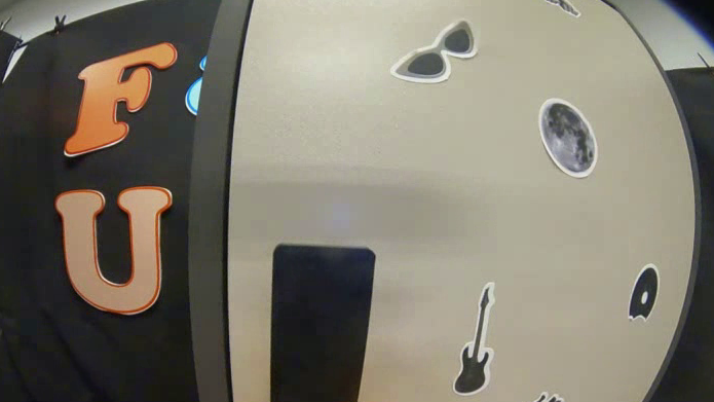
Please identify which of the shoe cabinet door seen at [444, 230] and point [46, 220] is nearest the camera.
Options: point [46, 220] | the shoe cabinet door seen at [444, 230]
the shoe cabinet door seen at [444, 230]
I want to know how far the tall black handle seen at [322, 354] is from the camera.
Options: 4.2 cm | 8.9 cm
8.9 cm
Point [478, 312] is how far from the camera?
Options: 6.7 cm | 44.5 cm | 12.6 cm | 23.6 cm
12.6 cm
Let me check the distance from point [250, 382] to the tall black handle seen at [322, 354].
Options: 4.7 cm | 12.4 cm | 2.9 cm | 7.7 cm
4.7 cm
